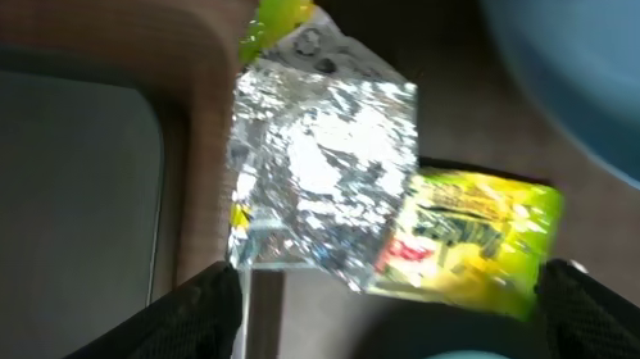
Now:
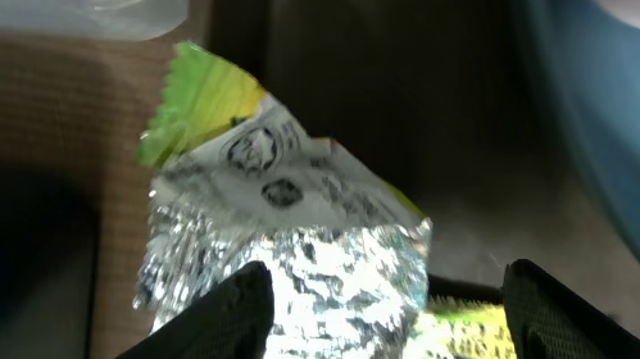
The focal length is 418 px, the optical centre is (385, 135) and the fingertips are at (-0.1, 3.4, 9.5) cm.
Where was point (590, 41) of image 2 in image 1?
out of view
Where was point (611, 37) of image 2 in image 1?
out of view
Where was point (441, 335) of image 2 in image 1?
[428, 192]
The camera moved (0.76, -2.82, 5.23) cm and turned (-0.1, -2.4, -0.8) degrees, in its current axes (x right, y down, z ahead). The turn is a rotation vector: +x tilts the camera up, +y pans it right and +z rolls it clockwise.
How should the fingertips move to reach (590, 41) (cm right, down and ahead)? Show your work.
In image 1: out of view, so can't triangulate
Depth by eye ~ 10.5 cm
Right of the camera = (x - centre x) * depth / focal length = (590 - 385) * 10.5 / 418 = 5.1 cm
Down from the camera = (y - centre y) * depth / focal length = (41 - 135) * 10.5 / 418 = -2.4 cm
From the fingertips = (right, down, depth) - fingertips = (5.1, -2.4, 10.5) - (-0.1, 3.4, 9.5) = (5.2, -5.8, 1.0) cm
Between the fingers? no
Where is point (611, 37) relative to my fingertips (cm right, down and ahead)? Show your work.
In image 1: out of view, so can't triangulate
Depth by eye ~ 10.6 cm
Right of the camera = (x - centre x) * depth / focal length = (611 - 385) * 10.6 / 418 = 5.7 cm
Down from the camera = (y - centre y) * depth / focal length = (37 - 135) * 10.6 / 418 = -2.5 cm
From the fingertips = (right, down, depth) - fingertips = (5.7, -2.5, 10.6) - (-0.1, 3.4, 9.5) = (5.8, -5.9, 1.1) cm
Between the fingers? no
